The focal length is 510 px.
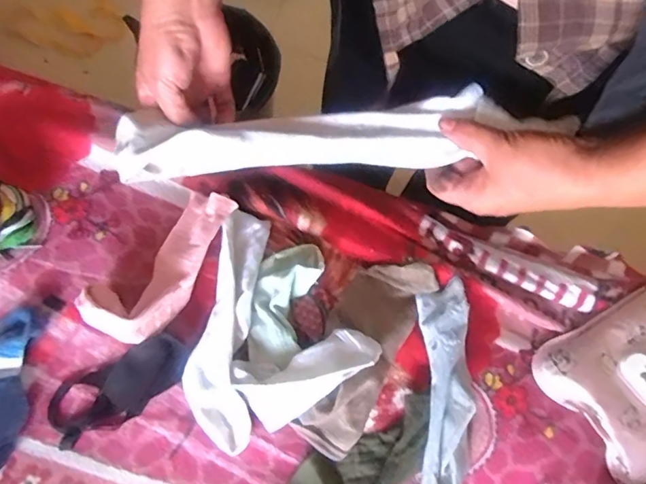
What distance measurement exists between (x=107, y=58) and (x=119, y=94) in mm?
83

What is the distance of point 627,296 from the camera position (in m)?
0.612

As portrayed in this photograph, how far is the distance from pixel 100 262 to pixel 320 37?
92.3 centimetres

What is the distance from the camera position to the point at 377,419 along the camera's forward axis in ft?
1.764

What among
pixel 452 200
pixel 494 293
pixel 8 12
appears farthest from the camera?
pixel 8 12

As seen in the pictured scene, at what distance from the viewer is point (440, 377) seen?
521 mm

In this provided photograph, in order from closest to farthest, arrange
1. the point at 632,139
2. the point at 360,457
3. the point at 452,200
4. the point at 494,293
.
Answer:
the point at 632,139, the point at 452,200, the point at 360,457, the point at 494,293

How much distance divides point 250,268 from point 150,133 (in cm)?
20.4

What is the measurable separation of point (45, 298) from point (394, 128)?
0.404 meters

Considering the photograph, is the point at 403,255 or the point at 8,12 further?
the point at 8,12

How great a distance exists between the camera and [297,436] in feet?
1.743

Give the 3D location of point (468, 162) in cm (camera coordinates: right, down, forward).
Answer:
(10.9, -5.9, 38.2)

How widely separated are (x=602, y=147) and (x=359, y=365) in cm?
29.1

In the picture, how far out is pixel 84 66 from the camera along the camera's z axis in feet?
3.881

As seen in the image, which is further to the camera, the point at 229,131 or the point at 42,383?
the point at 42,383

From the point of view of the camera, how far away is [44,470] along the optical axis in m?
0.509

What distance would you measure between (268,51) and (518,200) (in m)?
0.656

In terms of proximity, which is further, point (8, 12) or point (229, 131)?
point (8, 12)

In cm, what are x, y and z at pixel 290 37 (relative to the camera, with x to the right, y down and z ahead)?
(-7.9, -49.7, 124.8)

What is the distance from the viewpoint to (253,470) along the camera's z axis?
524mm

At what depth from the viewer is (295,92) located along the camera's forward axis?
1296mm

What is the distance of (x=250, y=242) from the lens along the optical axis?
1.866 ft

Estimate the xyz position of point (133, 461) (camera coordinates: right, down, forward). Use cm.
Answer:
(-19.0, 22.0, 51.5)
